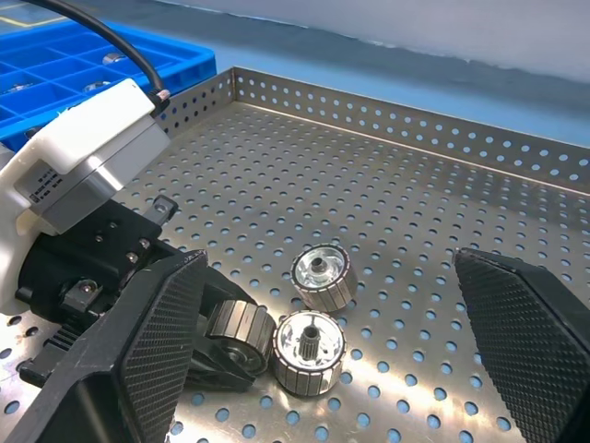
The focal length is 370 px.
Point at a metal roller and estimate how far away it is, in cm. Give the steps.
Position in the image: (324, 279)
Edge pixels: (310, 248), (340, 308)
Apparent size = √((340 - 310)² + (308 - 248)²) = 67 px
Real size ≈ 4.2 cm
Distance from the camera = focal length × real size / apparent size = 370 × 4.2 / 67 = 23.2 cm
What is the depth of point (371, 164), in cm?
35.6
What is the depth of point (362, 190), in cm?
32.6
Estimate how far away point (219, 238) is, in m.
0.276
